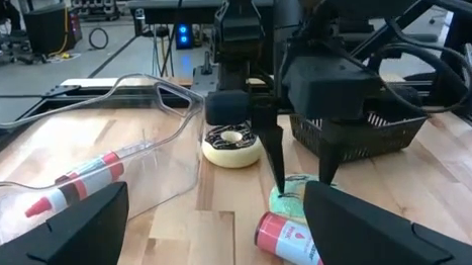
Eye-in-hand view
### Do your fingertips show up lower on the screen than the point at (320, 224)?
No.

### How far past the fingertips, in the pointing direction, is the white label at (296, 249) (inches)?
5.2 in ahead.

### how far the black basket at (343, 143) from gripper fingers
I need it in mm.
Close to 240 mm.

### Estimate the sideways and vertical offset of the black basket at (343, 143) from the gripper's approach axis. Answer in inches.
The gripper should go 5.3 in right and 2.2 in down.

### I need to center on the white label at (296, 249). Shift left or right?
Right, as far as I can tell.

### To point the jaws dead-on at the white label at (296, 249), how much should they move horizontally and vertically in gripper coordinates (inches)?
In the end effector's frame, pointing the fingers straight at the white label at (296, 249) calls for a shift of 3.2 in right and 5.1 in down.

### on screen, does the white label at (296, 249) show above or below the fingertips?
In the photo, the white label at (296, 249) is below the fingertips.

